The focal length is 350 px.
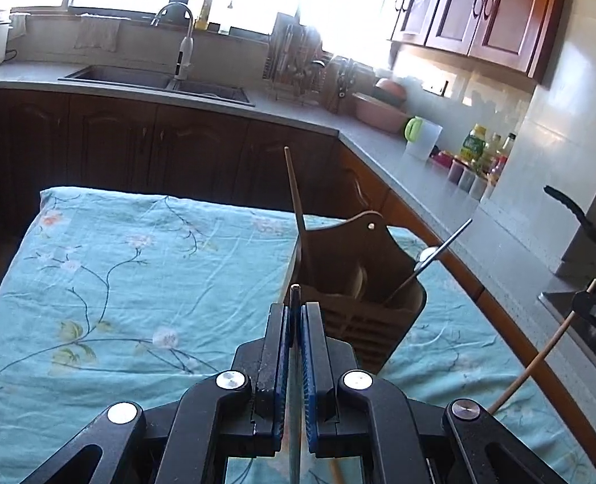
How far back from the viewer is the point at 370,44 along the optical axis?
184.9 cm

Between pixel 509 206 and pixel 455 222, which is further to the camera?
pixel 509 206

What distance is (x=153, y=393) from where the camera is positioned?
30.8cm

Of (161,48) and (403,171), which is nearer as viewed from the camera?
(403,171)

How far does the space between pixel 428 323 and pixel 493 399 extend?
17.1 cm

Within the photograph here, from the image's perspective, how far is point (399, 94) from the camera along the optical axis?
1682 mm

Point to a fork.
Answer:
[295, 419]

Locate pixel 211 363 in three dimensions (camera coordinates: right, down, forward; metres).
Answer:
(-0.095, 0.135, 0.365)

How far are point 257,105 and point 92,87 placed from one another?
657 mm

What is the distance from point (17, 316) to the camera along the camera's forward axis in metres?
0.30

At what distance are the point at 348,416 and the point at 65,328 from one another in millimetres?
378

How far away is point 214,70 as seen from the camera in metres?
1.54

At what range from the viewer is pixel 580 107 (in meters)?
0.68

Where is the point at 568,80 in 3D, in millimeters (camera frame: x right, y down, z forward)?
(778, -445, 701)

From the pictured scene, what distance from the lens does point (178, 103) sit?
1143 millimetres

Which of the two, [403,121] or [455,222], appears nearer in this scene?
[455,222]

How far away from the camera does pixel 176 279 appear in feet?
1.51

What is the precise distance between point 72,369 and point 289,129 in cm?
118.4
